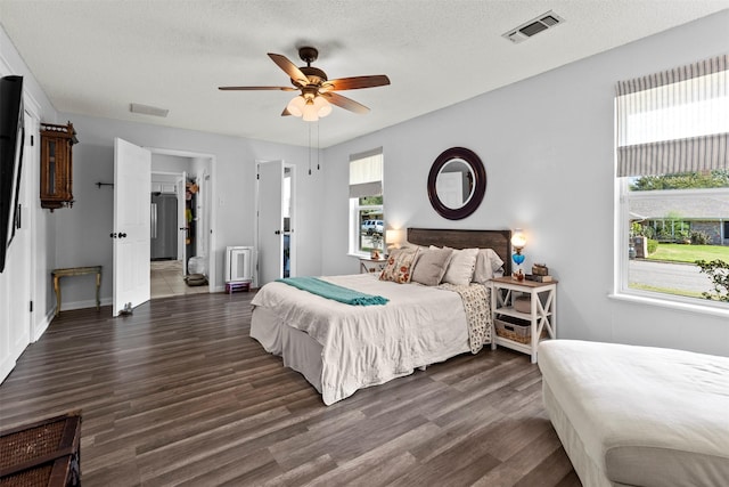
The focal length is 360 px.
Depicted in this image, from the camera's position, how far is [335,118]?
16.0ft

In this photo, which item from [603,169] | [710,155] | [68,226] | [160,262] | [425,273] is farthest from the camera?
[160,262]

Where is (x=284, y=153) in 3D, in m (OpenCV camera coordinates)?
(-1.48, -1.65, 6.59)

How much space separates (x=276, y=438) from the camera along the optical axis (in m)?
1.98

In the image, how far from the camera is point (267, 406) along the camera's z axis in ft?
7.60

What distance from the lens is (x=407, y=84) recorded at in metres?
3.69

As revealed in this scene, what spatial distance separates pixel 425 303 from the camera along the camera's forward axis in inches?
116

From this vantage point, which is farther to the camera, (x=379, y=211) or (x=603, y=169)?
(x=379, y=211)

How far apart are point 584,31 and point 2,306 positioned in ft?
15.6

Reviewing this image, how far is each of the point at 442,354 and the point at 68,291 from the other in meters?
4.95

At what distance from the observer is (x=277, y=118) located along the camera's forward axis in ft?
16.2

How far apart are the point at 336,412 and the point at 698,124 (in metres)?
3.18

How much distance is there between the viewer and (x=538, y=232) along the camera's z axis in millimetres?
3500

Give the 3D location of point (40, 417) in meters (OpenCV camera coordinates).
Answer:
(-1.95, 1.05, 2.15)

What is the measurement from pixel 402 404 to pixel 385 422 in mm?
252

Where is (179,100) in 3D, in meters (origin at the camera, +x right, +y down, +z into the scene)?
(-2.18, -1.68, 4.23)

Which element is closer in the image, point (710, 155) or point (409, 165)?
point (710, 155)

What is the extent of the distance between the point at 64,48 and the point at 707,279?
5367 millimetres

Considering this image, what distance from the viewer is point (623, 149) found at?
114 inches

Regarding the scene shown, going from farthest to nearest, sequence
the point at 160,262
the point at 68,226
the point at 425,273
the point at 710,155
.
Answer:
the point at 160,262 > the point at 68,226 > the point at 425,273 > the point at 710,155

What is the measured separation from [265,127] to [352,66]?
2579 mm

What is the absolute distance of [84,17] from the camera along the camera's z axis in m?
2.53

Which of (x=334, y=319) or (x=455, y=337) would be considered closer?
(x=334, y=319)
